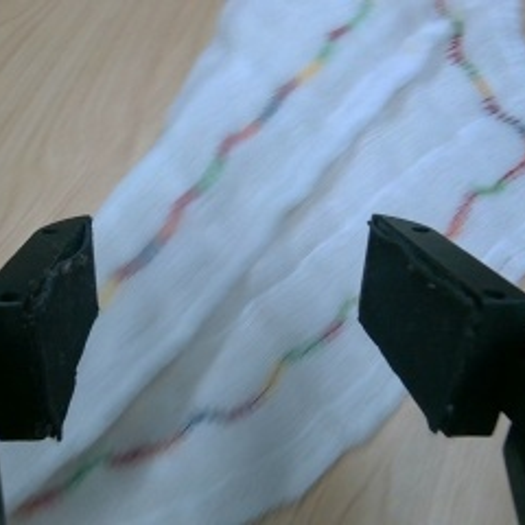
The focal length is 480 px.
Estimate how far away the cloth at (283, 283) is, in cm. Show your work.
True size ≈ 13.0 cm
Edge pixels: (162, 139), (390, 410)
Apparent size = sqrt((390 - 162)^2 + (410 - 139)^2) = 354 px
Depth = focal length * true size / apparent size = 480 * 13.0 / 354 = 17.6 cm
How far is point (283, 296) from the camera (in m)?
0.161
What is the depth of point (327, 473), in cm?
13.7
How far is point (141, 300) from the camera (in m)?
0.166
